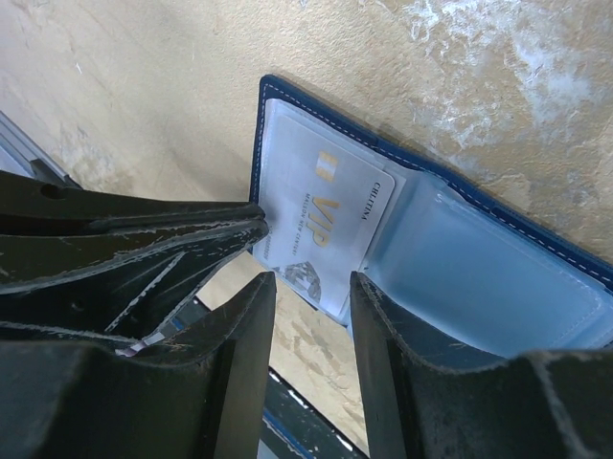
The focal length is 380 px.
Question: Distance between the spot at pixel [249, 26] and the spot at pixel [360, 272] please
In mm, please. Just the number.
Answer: 109

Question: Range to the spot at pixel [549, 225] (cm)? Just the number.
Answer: 11.1

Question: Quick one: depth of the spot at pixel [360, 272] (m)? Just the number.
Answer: 0.154

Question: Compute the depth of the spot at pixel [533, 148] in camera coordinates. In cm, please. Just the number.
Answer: 10.4

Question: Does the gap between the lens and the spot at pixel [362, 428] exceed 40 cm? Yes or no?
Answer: no

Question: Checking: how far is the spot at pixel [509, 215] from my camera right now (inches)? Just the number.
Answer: 4.4

